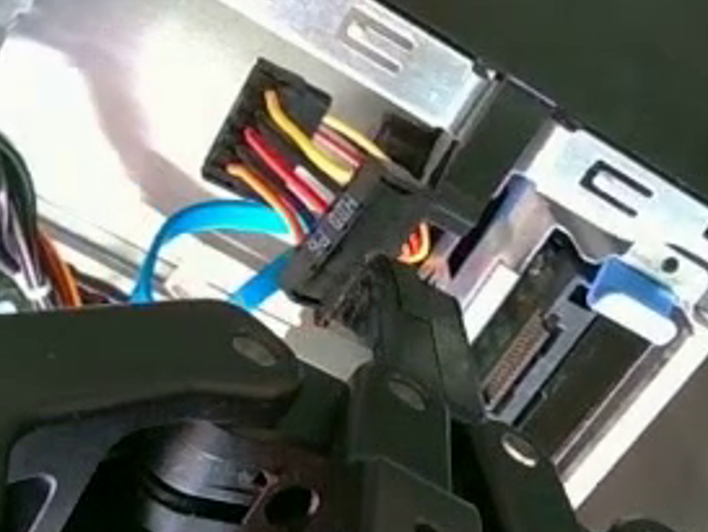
Operator: how far away is the point at (53, 411) from the camera in this shot
(in mm)
Robot: 91
Operator: I'm trying to tell which is farther from the camera, the point at (94, 112) or the point at (556, 27).
Robot: point at (94, 112)
Operator: Determine whether the point at (512, 304) or the point at (154, 11) is closer to the camera.
Robot: point at (512, 304)
Operator: The point at (283, 364) and the point at (685, 447): which is further from the camera?
Robot: point at (685, 447)
Operator: What is the direct line distance between the point at (685, 447) and the point at (154, 11) in mm?
Robot: 206
